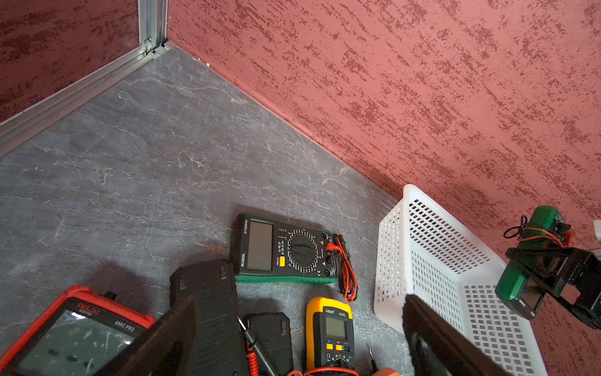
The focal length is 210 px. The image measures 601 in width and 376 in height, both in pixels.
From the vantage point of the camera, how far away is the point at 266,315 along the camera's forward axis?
0.256 meters

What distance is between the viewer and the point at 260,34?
39.6 centimetres

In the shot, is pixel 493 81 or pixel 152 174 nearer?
pixel 152 174

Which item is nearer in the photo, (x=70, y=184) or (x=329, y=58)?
(x=70, y=184)

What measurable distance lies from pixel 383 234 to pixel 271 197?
250mm

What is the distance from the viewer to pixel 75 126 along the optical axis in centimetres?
26.5

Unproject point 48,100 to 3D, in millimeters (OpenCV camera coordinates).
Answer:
(-365, -119, 303)

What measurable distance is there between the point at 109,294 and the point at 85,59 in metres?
0.353

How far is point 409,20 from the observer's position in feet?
1.097

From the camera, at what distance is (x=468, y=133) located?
440 mm

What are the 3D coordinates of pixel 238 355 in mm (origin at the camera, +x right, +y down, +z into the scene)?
(-60, 149, 204)

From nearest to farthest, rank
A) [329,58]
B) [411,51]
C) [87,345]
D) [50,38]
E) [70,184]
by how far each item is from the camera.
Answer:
[87,345]
[70,184]
[50,38]
[411,51]
[329,58]

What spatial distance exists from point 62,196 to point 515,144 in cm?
73.2

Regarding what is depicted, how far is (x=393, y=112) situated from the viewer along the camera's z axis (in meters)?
0.445

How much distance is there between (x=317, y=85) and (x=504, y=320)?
60.0 centimetres

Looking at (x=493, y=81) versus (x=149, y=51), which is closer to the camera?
(x=493, y=81)

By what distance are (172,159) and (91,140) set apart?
0.090 metres

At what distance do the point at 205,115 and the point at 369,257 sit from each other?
15.79 inches

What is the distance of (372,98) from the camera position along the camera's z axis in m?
0.434

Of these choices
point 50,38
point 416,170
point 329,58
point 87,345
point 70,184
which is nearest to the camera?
point 87,345

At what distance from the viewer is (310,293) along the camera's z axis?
33.2 cm

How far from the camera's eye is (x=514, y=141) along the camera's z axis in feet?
1.411

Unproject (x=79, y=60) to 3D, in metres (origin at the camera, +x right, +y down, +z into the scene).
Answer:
(-0.342, -0.184, 0.324)
